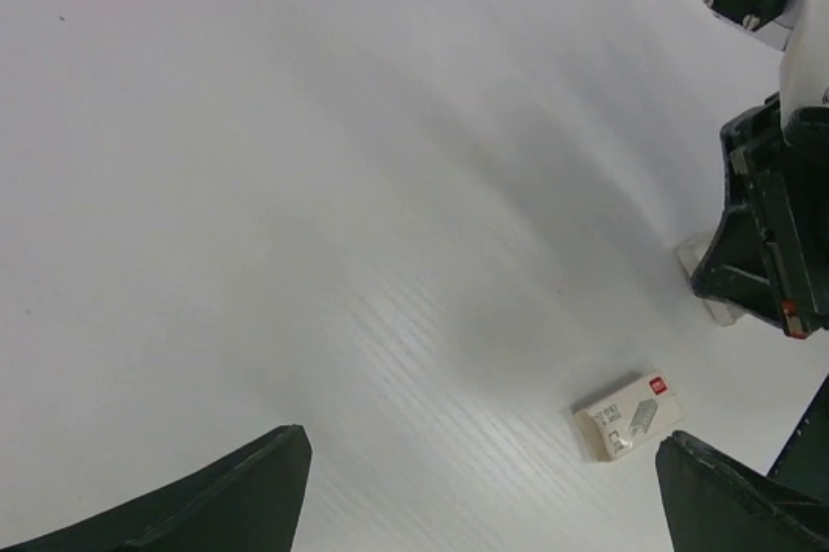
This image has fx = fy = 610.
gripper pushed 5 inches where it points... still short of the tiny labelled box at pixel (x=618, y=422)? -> No
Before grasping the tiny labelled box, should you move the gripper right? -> Yes
